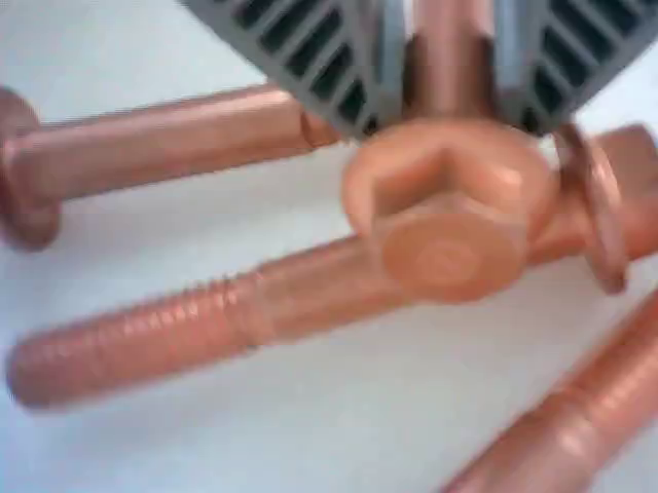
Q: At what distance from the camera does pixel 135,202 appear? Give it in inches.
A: 5
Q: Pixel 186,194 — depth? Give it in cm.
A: 14
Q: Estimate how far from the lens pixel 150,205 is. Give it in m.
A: 0.14
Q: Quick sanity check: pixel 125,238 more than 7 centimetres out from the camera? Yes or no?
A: Yes.
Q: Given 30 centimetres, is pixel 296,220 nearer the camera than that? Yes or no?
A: Yes.
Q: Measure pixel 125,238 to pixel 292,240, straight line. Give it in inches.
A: 2
